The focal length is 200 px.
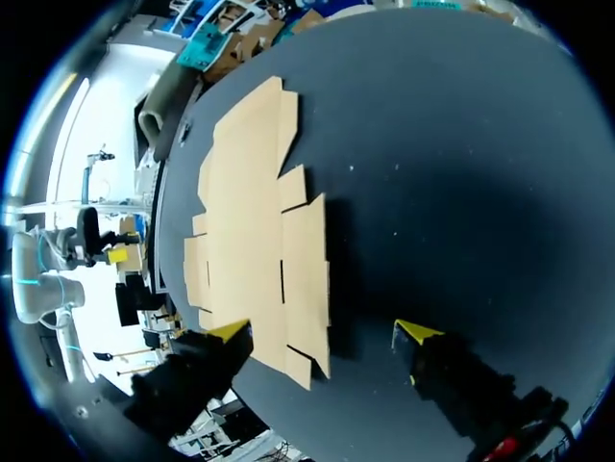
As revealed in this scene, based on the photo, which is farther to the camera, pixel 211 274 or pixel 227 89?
pixel 227 89

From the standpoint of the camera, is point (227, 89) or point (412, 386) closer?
point (412, 386)

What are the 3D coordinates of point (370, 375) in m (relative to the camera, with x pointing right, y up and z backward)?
(0.043, -0.112, -0.146)

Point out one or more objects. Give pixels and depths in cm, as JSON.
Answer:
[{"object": "box", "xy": [255, 222], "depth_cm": 22.3}]

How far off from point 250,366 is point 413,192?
0.979 feet

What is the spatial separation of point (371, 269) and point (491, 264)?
0.090 meters

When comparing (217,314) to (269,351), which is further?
(217,314)

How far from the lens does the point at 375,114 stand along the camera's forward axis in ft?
0.472

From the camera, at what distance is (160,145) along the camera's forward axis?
1224 mm

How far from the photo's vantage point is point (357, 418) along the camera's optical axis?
0.150m

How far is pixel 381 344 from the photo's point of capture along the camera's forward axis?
142 millimetres

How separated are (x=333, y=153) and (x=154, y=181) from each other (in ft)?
5.047

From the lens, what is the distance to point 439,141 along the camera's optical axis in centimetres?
11.6

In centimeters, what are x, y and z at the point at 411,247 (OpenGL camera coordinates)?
(6.3, -0.1, -13.1)

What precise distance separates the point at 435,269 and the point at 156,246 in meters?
1.554

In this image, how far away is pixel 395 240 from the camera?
5.44 inches

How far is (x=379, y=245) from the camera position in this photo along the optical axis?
0.476ft

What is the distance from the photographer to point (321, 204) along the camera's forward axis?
0.156m
